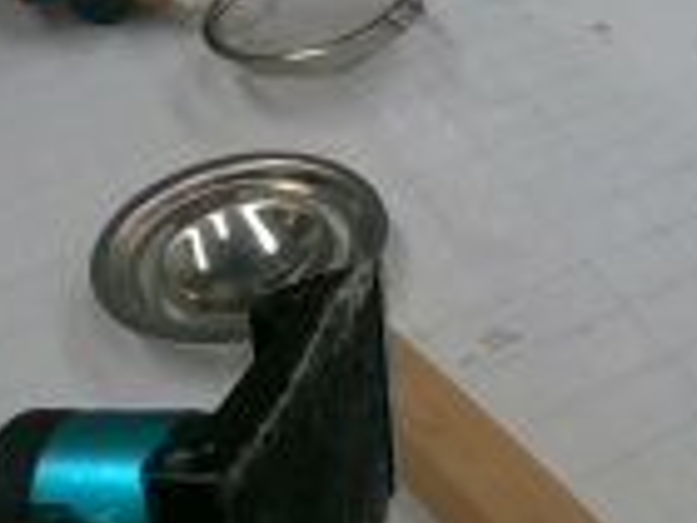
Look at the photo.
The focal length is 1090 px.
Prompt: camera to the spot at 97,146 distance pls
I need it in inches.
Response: About 14.1 inches from the camera.

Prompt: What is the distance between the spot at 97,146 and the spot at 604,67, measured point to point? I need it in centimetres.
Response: Roughly 16.0 centimetres.

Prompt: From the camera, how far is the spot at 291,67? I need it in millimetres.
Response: 342 millimetres.

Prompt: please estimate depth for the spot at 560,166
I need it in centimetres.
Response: The spot at 560,166 sits about 30.9 centimetres away.

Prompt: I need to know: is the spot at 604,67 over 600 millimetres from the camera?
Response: No

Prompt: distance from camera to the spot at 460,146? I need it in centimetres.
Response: It's roughly 32.4 centimetres from the lens.

